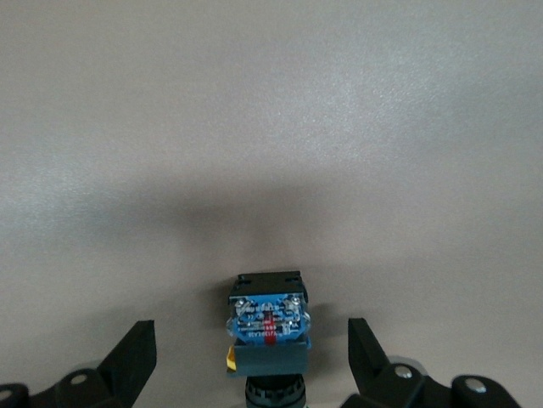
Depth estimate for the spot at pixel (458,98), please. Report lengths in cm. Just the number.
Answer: 15.2
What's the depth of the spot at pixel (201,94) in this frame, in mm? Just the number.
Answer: 155
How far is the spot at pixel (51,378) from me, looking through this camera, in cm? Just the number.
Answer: 17.8
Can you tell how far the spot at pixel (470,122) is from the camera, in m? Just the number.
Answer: 0.153
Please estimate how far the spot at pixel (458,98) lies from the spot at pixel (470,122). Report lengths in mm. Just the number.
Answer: 13
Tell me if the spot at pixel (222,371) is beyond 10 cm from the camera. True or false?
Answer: true
